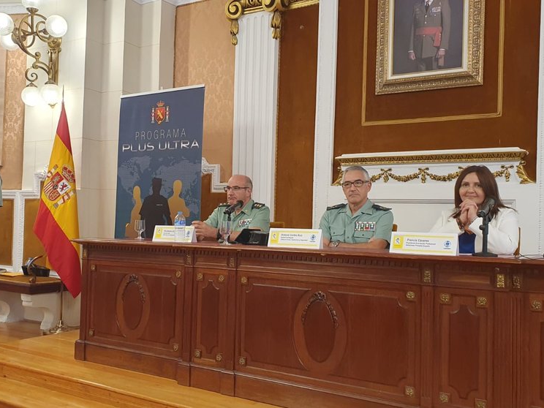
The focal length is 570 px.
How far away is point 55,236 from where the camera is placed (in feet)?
14.3

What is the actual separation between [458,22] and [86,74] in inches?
117

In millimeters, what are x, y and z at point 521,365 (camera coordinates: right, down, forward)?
(892, 578, 2115)

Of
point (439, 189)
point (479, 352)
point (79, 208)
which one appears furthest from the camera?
point (79, 208)

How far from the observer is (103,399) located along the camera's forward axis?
274 centimetres

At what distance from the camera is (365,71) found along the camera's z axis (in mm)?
4296

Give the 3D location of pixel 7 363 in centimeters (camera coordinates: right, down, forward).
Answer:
(-149, 90, 314)

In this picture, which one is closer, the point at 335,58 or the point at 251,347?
the point at 251,347

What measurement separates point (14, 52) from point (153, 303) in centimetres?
352

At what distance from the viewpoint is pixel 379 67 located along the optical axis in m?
4.23

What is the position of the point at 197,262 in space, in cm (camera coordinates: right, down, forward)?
(-37, 29, 287)

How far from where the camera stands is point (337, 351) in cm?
243

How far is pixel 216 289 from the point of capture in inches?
110

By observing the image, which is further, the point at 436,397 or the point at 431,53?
the point at 431,53

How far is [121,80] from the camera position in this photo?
489 centimetres

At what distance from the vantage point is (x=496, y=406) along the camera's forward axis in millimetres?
2136

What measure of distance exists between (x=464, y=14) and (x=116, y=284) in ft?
9.39

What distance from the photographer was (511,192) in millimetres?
3769

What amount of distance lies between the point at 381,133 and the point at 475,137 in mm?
645

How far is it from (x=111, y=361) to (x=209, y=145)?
230cm

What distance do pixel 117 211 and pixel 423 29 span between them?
2694 millimetres

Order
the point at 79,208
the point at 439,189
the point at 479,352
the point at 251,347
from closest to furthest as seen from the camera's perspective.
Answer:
the point at 479,352, the point at 251,347, the point at 439,189, the point at 79,208
